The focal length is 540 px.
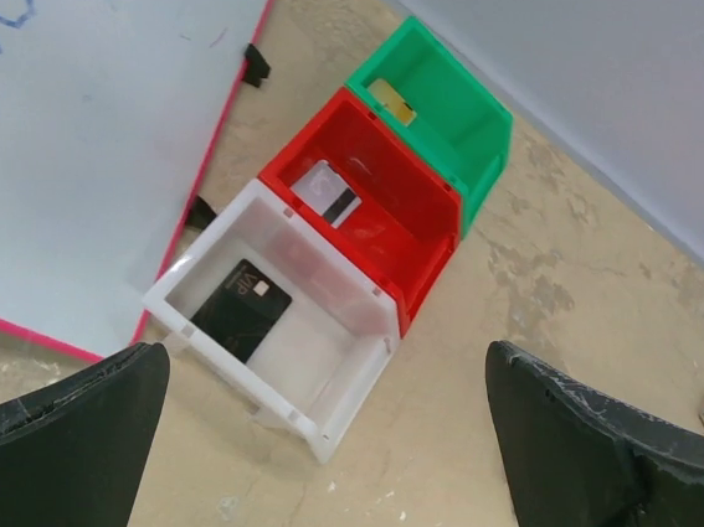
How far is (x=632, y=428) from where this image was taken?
0.277ft

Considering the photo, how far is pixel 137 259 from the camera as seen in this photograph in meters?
0.366

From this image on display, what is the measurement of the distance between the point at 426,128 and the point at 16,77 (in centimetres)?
39.2

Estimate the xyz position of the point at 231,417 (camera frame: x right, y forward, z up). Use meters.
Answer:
(-0.092, 0.408, -0.118)

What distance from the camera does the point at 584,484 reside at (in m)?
0.087

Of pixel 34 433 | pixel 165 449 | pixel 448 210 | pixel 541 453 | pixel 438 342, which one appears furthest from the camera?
pixel 438 342

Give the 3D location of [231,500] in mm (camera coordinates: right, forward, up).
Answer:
(-89, 393, -175)

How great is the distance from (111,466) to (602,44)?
623mm

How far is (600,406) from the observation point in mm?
94

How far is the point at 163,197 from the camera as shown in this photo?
382mm

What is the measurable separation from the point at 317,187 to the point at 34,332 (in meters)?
0.265

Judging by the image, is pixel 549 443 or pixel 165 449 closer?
pixel 549 443

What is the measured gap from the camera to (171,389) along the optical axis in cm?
39.4

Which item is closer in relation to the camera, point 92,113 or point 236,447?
point 92,113

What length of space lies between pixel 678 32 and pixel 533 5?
14.5cm

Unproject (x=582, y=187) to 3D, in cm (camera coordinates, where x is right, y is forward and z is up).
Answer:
(29.0, 66.7, 9.5)

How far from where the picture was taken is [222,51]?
43.0cm

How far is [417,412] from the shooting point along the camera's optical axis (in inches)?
18.96

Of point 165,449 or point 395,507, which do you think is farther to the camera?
point 395,507

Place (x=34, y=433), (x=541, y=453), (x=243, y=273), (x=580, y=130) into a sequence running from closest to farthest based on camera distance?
(x=34, y=433), (x=541, y=453), (x=243, y=273), (x=580, y=130)

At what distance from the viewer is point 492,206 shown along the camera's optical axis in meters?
0.588

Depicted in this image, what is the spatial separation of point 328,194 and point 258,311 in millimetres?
130

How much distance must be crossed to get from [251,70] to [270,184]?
147 millimetres
